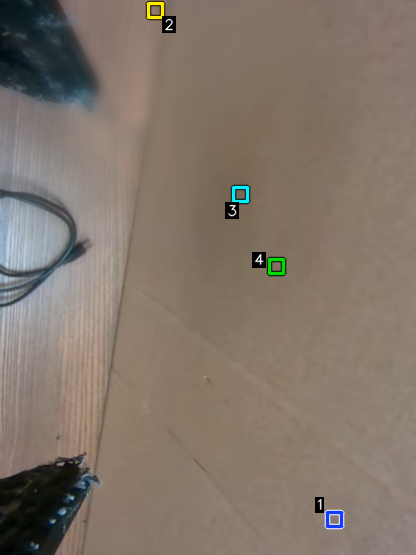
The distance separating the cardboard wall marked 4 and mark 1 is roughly 8 inches.
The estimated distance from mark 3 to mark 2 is 12 inches.
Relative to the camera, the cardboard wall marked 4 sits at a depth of 13 inches.
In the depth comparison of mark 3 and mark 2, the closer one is mark 3.
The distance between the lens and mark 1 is 11 inches.
